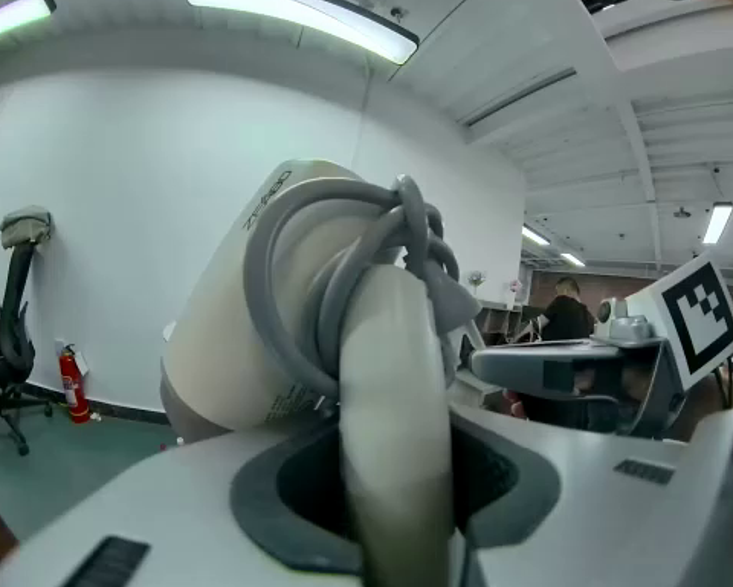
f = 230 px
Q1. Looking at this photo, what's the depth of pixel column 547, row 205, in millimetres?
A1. Roughly 2516 millimetres.

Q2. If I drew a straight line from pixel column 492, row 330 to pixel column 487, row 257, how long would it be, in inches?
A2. roughly 26.4 inches

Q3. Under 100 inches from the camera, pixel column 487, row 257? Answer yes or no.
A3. Yes

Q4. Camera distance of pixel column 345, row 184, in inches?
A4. Pixel column 345, row 184 sits about 3.7 inches away.

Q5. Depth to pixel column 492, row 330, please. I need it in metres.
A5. Around 1.825 metres.

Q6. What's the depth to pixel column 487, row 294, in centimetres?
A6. I'd say 196.3 centimetres.

